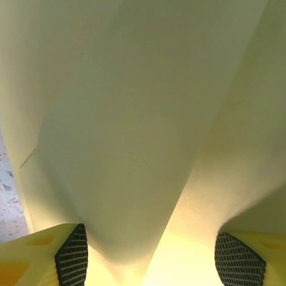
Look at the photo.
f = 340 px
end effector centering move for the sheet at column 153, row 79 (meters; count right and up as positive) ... -0.002, +0.047
